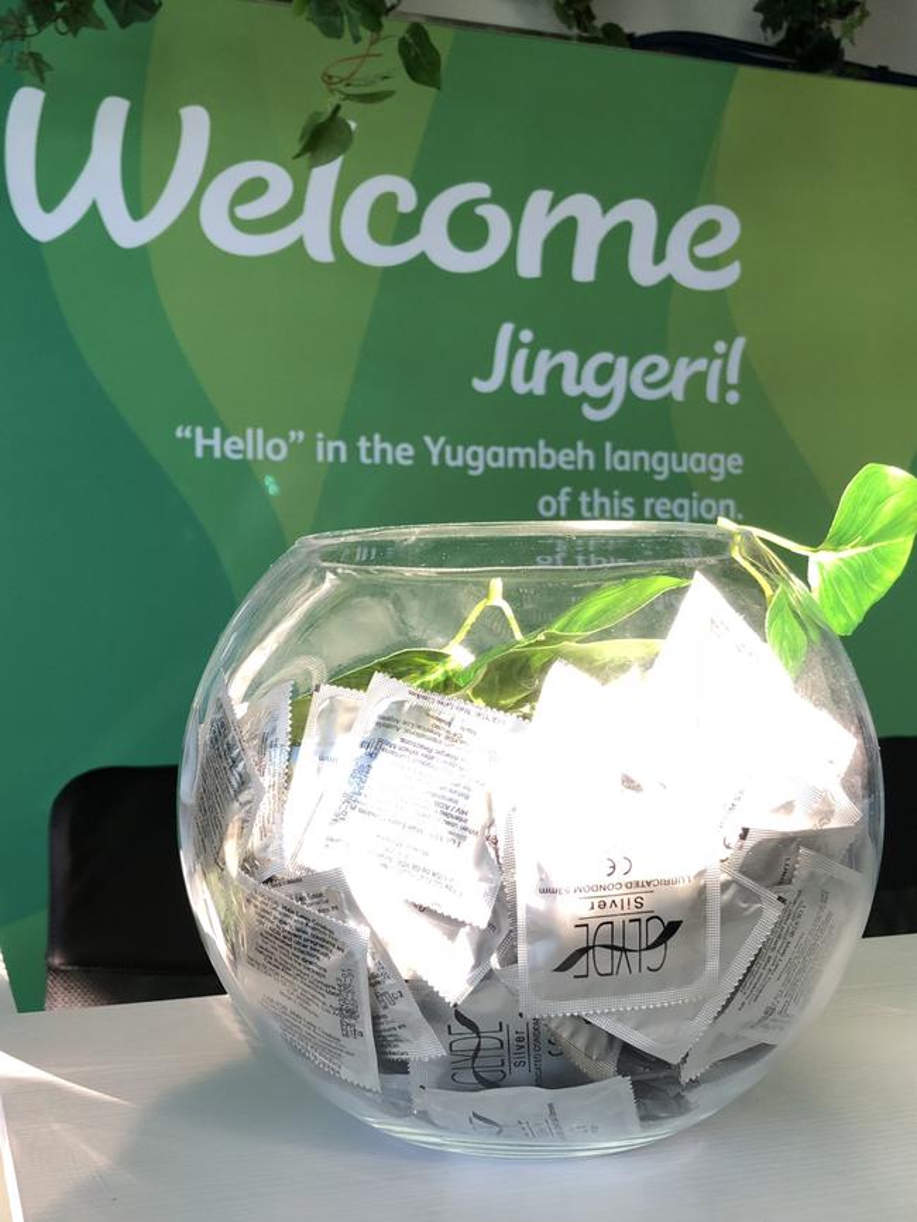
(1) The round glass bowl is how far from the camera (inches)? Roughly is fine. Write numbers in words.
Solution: Twenty inches.
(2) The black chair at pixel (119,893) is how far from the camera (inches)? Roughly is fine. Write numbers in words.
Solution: Fifty inches.
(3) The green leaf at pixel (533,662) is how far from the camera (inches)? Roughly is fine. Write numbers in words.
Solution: Twenty-one inches.
